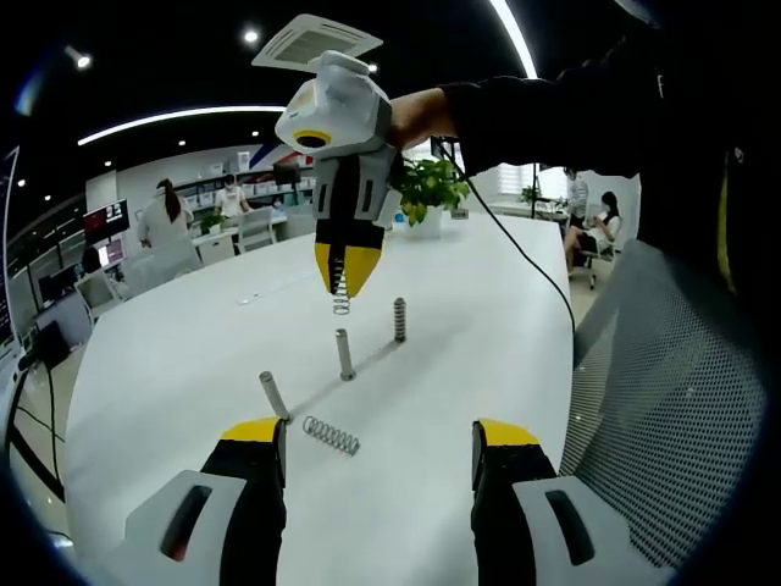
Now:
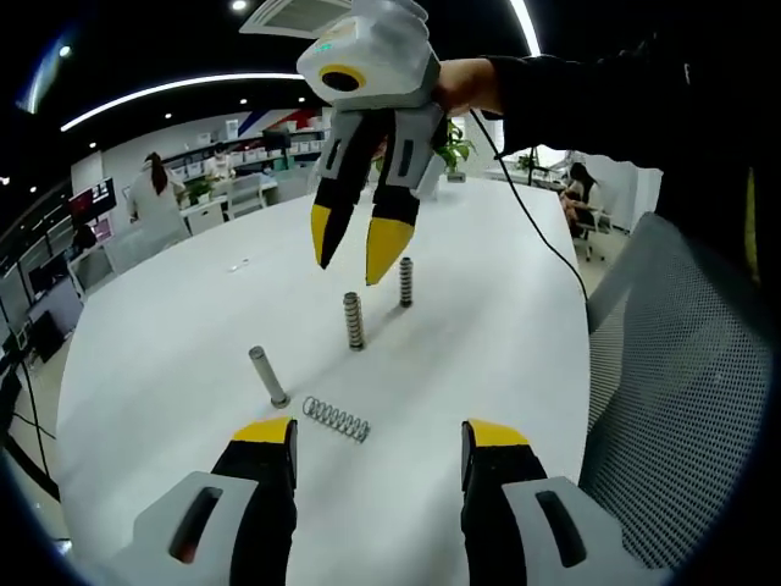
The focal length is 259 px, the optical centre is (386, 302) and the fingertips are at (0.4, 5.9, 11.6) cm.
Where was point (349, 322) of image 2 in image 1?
[341, 354]
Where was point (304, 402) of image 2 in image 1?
[304, 421]
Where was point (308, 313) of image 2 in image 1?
[309, 345]
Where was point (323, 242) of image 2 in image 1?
[329, 274]
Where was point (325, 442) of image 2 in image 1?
[322, 457]
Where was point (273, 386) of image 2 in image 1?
[279, 406]
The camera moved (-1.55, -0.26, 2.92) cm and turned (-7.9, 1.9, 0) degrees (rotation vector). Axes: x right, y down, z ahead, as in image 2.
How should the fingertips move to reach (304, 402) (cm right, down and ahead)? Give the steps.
In image 1: (304, 421)
Lens distortion: too large to triangulate
Depth by eye: about 19.3 cm
Right of the camera: about -6.7 cm
Down from the camera: about 8.1 cm
Offset = (right, down, depth) - fingertips = (-6.7, 8.1, 19.3) - (0.4, 5.9, 11.6) = (-7.1, 2.2, 7.7) cm
Would closing now pinch that exact spot? no
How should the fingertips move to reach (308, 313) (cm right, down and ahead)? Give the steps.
In image 1: (309, 345)
Lens distortion: small
With the camera's turn undone = (309, 345) rotated by (7.9, -1.9, 0) degrees = (301, 309)
Disparity in x = 301 - 308 = -7 px, too small to triangulate
Depth by eye: about 30.3 cm
Right of the camera: about -9.4 cm
Down from the camera: about 1.2 cm
Offset = (right, down, depth) - fingertips = (-9.4, 1.2, 30.3) - (0.4, 5.9, 11.6) = (-9.8, -4.7, 18.7) cm
Would closing now pinch that exact spot? no
